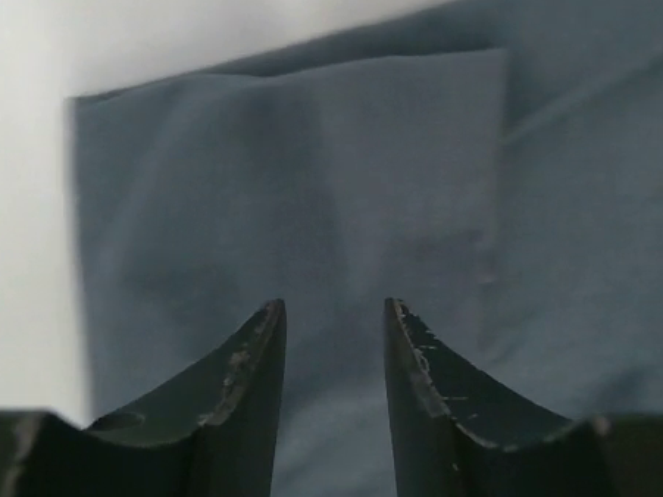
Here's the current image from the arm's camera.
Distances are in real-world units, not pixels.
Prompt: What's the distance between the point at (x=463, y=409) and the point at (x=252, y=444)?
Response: 1.7 inches.

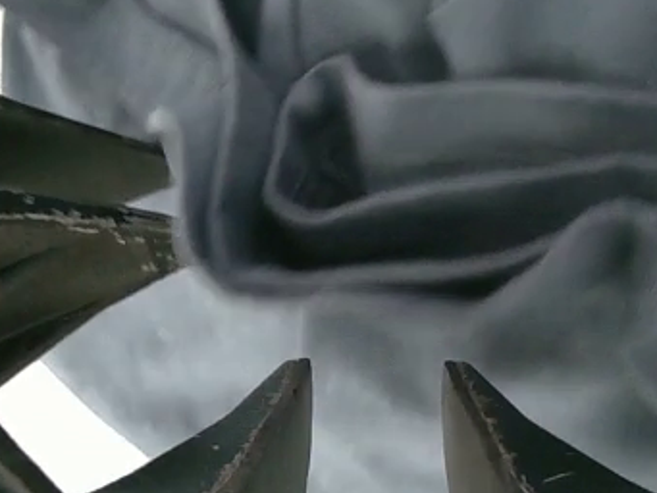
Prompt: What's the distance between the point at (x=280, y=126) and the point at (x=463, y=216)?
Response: 1.8 inches.

